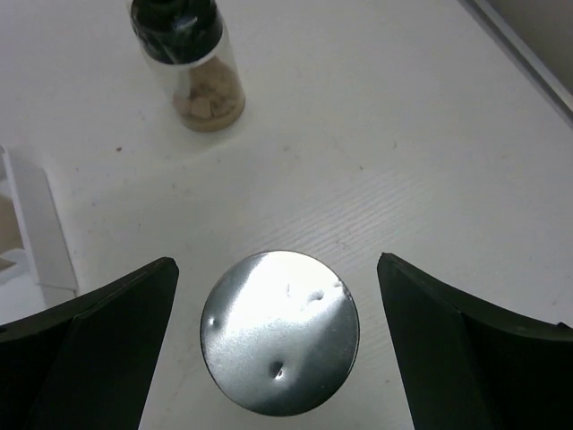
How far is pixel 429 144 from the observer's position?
30.5cm

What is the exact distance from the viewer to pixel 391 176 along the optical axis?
0.979ft

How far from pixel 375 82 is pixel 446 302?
11.17 inches

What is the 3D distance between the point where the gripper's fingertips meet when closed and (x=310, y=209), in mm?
149

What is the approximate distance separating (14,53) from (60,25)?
0.181 ft

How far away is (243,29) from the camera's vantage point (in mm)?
359

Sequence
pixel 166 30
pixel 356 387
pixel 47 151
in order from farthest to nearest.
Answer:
pixel 47 151 → pixel 356 387 → pixel 166 30

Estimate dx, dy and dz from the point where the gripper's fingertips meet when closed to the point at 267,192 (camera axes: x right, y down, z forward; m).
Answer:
(-0.013, -0.041, 0.152)

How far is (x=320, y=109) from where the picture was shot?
32.3cm

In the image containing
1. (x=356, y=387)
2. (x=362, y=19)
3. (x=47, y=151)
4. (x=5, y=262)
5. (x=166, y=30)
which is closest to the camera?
(x=166, y=30)

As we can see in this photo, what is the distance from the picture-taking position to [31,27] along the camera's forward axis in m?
0.379

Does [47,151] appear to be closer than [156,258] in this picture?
No

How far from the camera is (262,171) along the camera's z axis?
1.008ft

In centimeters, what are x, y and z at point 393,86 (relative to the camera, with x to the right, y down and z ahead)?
(9.8, -12.3, 32.6)

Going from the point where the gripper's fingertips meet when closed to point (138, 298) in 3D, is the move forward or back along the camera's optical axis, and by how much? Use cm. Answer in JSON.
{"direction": "back", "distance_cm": 3.7}

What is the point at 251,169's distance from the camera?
0.309 metres

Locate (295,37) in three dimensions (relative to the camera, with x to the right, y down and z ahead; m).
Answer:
(0.008, -0.181, 0.351)

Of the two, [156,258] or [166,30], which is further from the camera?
[156,258]

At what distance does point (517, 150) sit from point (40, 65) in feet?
1.539

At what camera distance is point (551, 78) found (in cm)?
32.6

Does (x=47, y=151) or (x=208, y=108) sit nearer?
(x=208, y=108)

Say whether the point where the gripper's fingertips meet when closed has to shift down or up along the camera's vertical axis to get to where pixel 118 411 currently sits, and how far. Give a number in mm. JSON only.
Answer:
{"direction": "down", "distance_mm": 36}

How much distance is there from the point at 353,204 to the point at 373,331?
101 mm

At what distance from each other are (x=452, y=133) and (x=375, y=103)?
0.073 meters

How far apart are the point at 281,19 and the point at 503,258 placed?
0.306 m

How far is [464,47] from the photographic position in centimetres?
33.5

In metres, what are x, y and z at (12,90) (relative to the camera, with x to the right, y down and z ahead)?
(-0.279, -0.130, 0.353)
